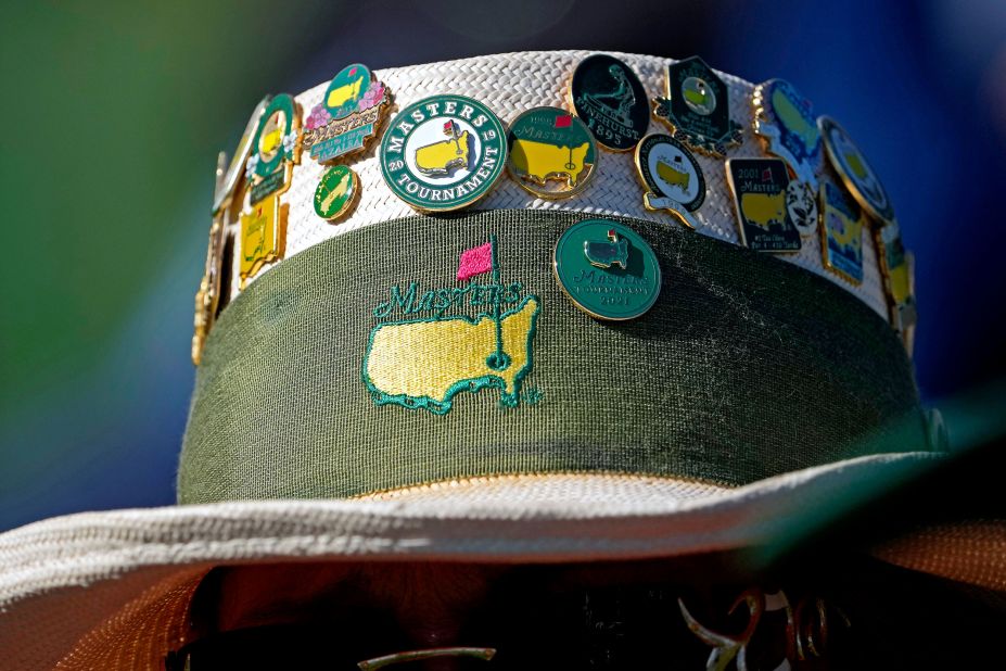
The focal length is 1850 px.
nearer item, the pin with yellow map at [898, 281] vs the green hat band	The green hat band.
the green pin with white lettering at [443, 153] z-depth	17.5in.
camera range to the yellow golf course map embroidery at [451, 340]	16.9in.
width across the yellow golf course map embroidery at [451, 340]	1.8in.
the pin with yellow map at [898, 281] maximum length	1.4in.
